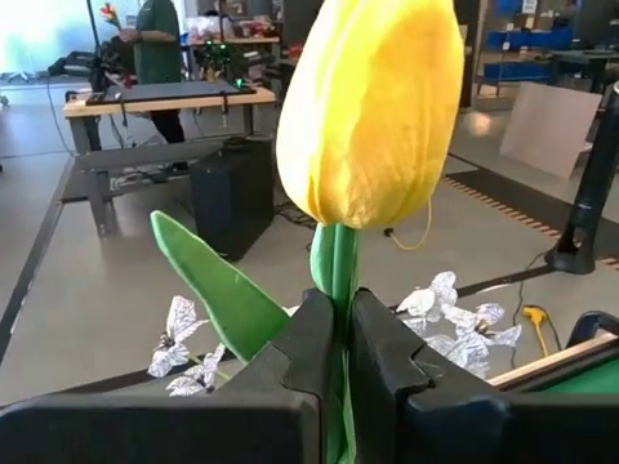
Q1. Not the pixel distance, the real one: how far is the bloom seen at (370, 116) from the leaf seen at (218, 299) in m? Digits only.
A1. 0.06

Q2. Not the pixel distance, the real one: how far is point (531, 302) from point (219, 191) in m? Digits only.
A2. 1.69

Q3. Not the pixel distance, the real one: how far is point (143, 137) from point (161, 196) in m? Digits only.
A3. 0.59

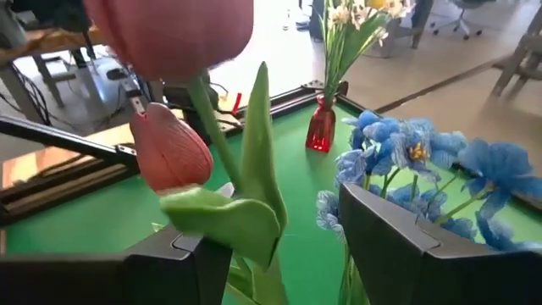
Q4. Not the pixel distance, the real one: how far is point (421, 228) from the leaf seen at (229, 224) in m? Digits only.
A4. 0.05

Q5. Not the pixel distance, the real one: how far is point (35, 118) from point (511, 185) in m? Digits only.
A5. 1.66

Q6. Not the pixel distance, the real one: how far is point (475, 257) from point (96, 87) in m? Digits only.
A6. 2.77

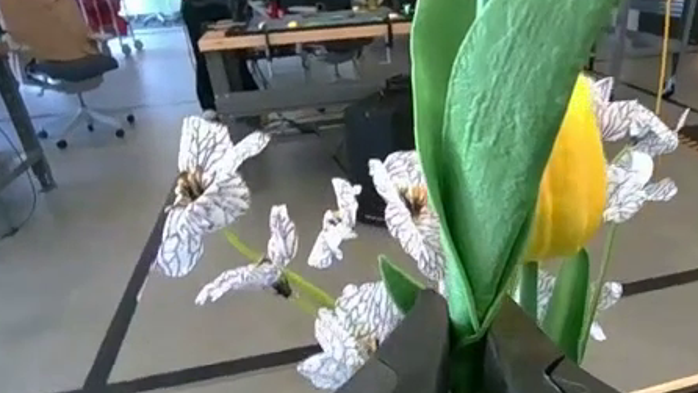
Q7. Not the pixel distance, the real one: how far is the yellow tulip seen at (572, 174) from point (296, 127) in m? Digits only.
A7. 3.13

Q8. Not the pixel distance, the real one: how far is point (68, 122) from point (478, 113) in m? Digits only.
A8. 4.64

Q9. Not the pixel distance, the real one: how far is point (27, 218) from point (88, 64) in m? Digits only.
A9. 1.58

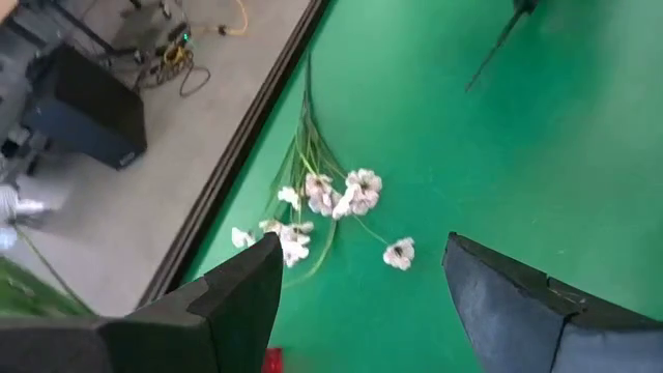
Q10. Not the pixel distance, the real one: how far is point (202, 39) from point (310, 209) in m? Digits only.
A10. 2.57

Q11. Not the pixel distance, the real one: how far is point (200, 33) from point (487, 255) in m? Digits only.
A11. 2.92

Q12. Not the pixel distance, the real one: how far is point (392, 118) from point (289, 139) in m? Digits only.
A12. 0.14

